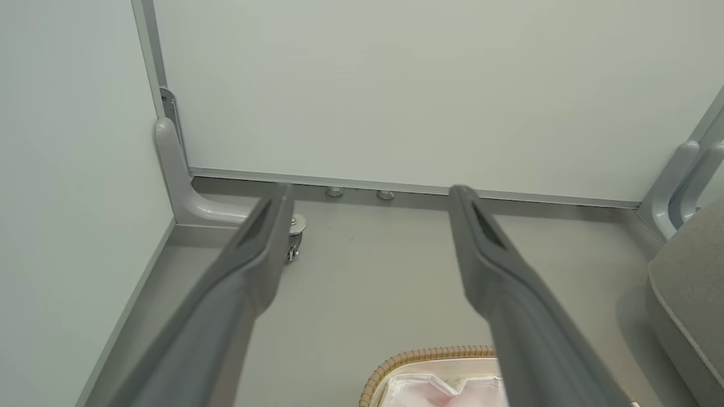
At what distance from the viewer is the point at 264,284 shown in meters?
0.084

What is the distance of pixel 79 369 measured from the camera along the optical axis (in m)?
0.406

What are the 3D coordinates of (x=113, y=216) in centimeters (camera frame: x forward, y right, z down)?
(44.2, -28.7, 1.5)

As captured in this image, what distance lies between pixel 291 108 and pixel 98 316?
1.309 feet

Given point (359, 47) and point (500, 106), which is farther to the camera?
point (500, 106)

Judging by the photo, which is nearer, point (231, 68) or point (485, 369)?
point (485, 369)

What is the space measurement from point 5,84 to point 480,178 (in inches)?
27.58

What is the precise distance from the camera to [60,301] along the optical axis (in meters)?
0.365

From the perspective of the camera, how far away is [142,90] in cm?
46.9

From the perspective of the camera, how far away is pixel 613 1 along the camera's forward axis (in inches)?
21.51

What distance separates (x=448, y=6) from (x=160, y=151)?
46.2cm

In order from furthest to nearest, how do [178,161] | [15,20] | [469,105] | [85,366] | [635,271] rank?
[635,271] → [469,105] → [178,161] → [85,366] → [15,20]

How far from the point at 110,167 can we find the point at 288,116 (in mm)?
299

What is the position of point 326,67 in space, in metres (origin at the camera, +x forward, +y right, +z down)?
(0.598, -0.055, -0.218)

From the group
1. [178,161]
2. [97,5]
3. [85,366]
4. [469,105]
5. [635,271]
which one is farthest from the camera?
[635,271]

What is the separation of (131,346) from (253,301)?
23.02 inches

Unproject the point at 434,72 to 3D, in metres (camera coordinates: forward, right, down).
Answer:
(0.610, 0.118, -0.213)

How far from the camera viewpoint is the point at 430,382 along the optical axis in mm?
438

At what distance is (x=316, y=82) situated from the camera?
0.616 meters

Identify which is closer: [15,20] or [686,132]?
[15,20]

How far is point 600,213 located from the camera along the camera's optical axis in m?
0.896

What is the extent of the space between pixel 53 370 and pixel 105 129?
9.55 inches

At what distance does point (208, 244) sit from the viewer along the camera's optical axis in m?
0.694
